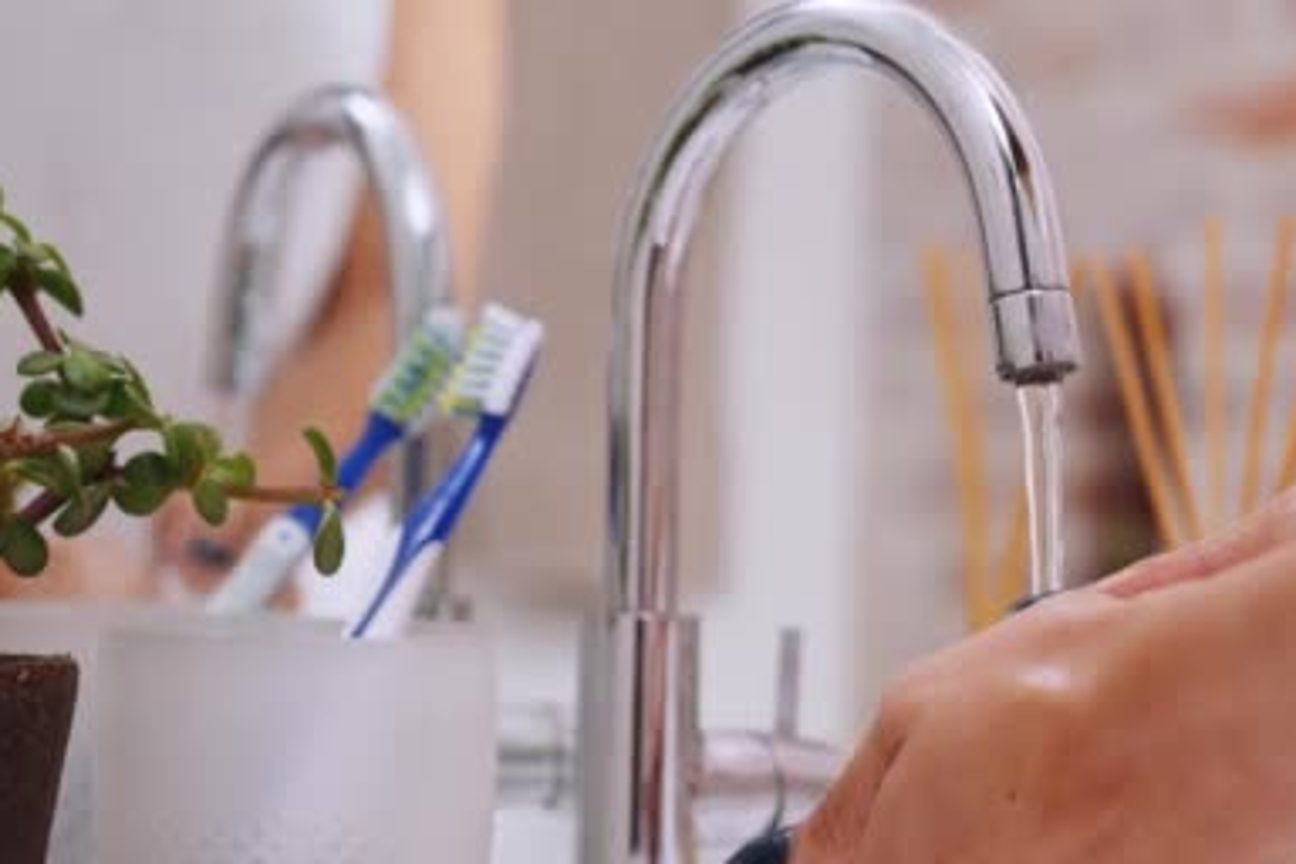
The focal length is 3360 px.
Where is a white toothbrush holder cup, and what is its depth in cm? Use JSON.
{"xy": [291, 842], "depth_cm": 69.9}
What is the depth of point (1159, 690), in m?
0.559
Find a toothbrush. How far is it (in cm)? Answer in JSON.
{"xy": [453, 491], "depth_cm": 73.8}
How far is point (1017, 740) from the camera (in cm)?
57.0
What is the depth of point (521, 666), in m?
0.926
